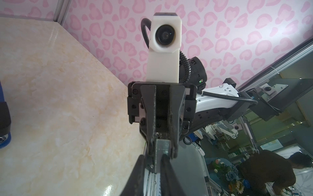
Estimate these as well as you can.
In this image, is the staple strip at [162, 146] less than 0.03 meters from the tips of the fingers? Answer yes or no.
yes

